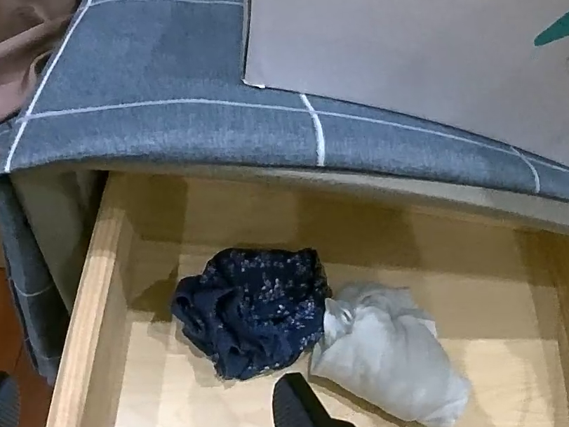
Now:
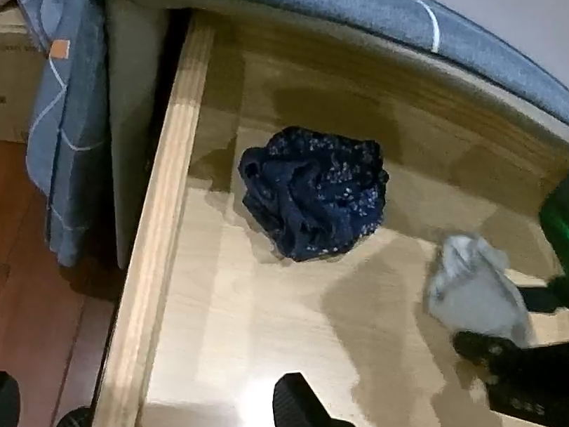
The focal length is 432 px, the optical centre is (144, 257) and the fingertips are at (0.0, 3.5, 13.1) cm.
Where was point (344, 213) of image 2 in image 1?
[280, 330]
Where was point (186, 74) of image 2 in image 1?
[102, 225]
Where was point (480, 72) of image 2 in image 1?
[375, 170]
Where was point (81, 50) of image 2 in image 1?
out of view
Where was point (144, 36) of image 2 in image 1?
[51, 200]
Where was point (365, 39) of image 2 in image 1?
[242, 172]
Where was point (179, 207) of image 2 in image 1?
[92, 357]
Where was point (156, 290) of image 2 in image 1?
out of view
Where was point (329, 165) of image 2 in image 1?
[260, 285]
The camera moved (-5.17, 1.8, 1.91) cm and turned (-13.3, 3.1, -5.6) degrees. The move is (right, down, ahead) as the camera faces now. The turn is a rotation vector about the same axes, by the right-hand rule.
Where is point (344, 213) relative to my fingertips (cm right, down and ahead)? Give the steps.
Match in image 1: (280, 330)
Lens distortion: too large to triangulate
Depth by eye ~ 23.3 cm
Right of the camera ~ 11.7 cm
Down from the camera ~ -2.6 cm
Offset = (right, down, depth) - fingertips = (11.7, -2.6, 23.3) - (0.0, 3.5, 13.1) = (11.7, -6.1, 10.2) cm
Between the fingers? no
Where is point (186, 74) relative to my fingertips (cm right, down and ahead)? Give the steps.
Match in image 1: (102, 225)
Lens distortion: significant, but it mostly cancels in the depth
With the camera's turn undone = (102, 225) rotated by (13.3, -3.1, 5.6) degrees = (84, 115)
Parallax in x = 84 - 186 = -102 px
Pixels from centre = 84 - 144 = -60 px
Depth = (focal length * move right - pixels from centre * move ahead) / parallax = (432 * (-5.17) - (-60) * 1.91) / (-102) = (-2233.44 - (-114.6)) / (-102) = -2118.84 / (-102) = 20.8 cm
Right of the camera ~ 2.1 cm
Down from the camera ~ -9.4 cm
Offset = (right, down, depth) - fingertips = (2.1, -9.4, 20.8) - (0.0, 3.5, 13.1) = (2.1, -12.9, 7.7) cm
Between the fingers? no
